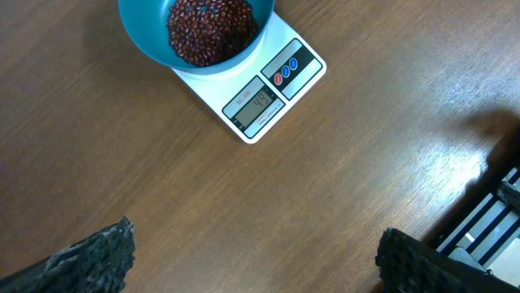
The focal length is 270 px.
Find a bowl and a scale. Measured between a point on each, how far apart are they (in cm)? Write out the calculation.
Bowl: at (145, 13), depth ~ 30.8 cm
Scale: at (252, 93), depth ~ 35.1 cm
Difference across the image ~ 15.1 cm
Depth difference = 35.1 - 30.8 = 4.3 cm
Total distance = sqrt(difference across the image**2 + depth difference**2) = sqrt(15.1**2 + 4.3**2) = 15.7 cm
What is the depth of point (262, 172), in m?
0.36
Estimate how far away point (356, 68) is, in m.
0.37
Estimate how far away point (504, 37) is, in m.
0.37
